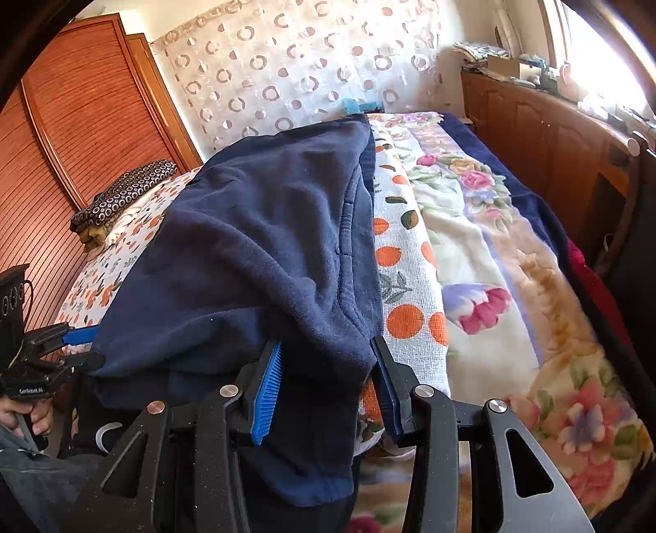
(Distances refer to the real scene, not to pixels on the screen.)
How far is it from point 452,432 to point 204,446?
67 millimetres

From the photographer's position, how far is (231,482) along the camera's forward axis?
4.1 centimetres

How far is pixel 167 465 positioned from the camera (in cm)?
4.4

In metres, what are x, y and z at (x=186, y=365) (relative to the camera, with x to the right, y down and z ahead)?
(-0.091, 0.056, 0.140)

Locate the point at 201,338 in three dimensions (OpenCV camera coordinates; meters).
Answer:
(-0.074, 0.036, 0.136)

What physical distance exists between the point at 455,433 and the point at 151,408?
9.4 cm

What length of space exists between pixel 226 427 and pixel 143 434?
0.090 feet

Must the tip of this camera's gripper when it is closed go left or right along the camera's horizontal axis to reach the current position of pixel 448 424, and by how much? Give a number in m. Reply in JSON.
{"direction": "right", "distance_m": 0.035}

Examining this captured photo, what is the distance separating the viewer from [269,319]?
5.13 inches

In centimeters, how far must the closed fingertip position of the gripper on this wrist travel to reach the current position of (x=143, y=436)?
9.8

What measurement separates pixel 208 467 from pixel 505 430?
0.270ft

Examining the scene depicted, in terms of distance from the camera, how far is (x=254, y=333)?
0.422 ft

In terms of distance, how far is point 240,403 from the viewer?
71 millimetres

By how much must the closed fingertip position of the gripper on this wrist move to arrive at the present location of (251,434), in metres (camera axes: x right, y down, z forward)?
(-0.022, 0.008, -0.070)

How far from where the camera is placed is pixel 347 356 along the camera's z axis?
0.334 feet

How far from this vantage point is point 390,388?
0.079 metres

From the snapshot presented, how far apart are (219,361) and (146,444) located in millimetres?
88

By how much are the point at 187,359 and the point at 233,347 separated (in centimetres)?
4.2

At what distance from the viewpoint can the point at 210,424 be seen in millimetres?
58

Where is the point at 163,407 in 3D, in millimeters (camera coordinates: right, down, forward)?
(-53, 42, 62)

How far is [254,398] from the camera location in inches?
2.81
